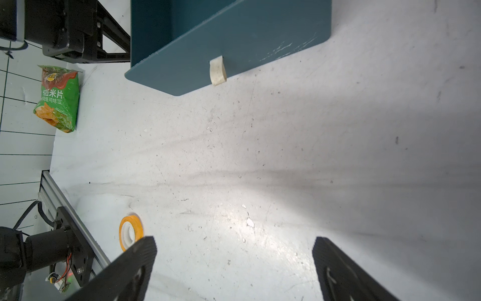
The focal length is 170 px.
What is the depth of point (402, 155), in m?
0.112
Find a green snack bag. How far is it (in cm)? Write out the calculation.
Position in the image: (58, 99)
Opposite edges: (53, 126), (61, 67)
Apparent span = sqrt((61 - 53)^2 + (126 - 67)^2) = 60 px
Physical span ≈ 13.7 cm
Distance = focal length * physical span / apparent span = 170 * 13.7 / 60 = 38.8 cm
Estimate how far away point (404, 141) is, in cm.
11.2
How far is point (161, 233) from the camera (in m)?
0.230
